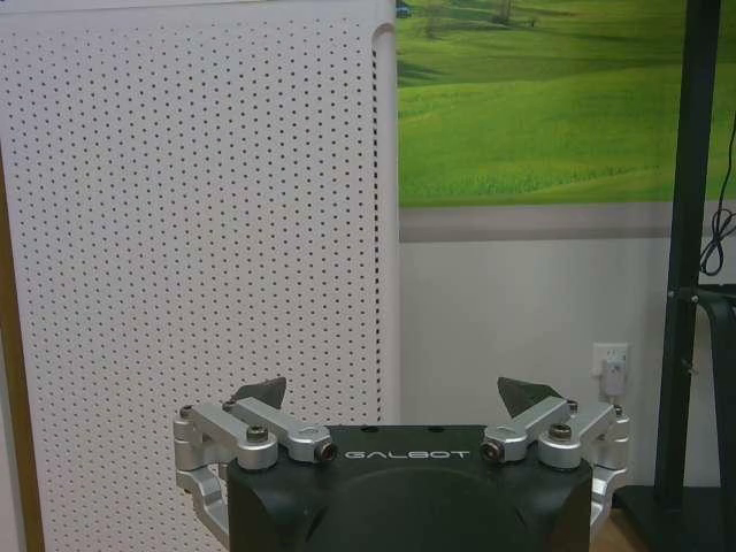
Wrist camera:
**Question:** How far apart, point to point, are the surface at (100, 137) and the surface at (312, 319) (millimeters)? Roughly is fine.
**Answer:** 372 millimetres

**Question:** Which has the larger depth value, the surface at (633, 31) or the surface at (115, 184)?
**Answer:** The surface at (633, 31)

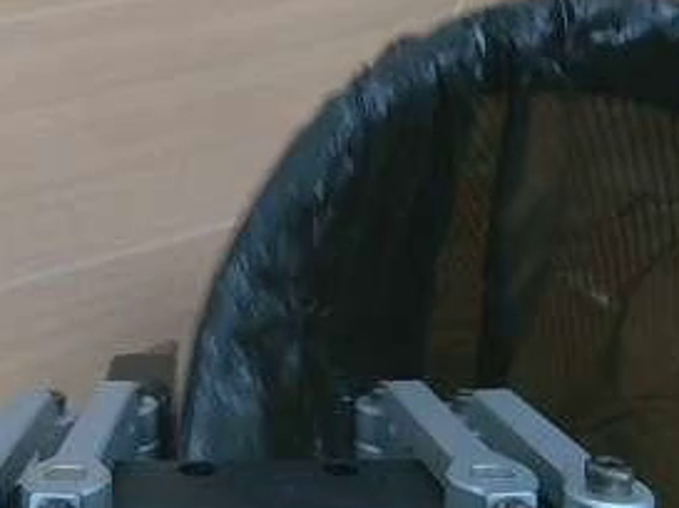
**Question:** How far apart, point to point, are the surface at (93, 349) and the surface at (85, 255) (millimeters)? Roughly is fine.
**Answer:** 45 millimetres

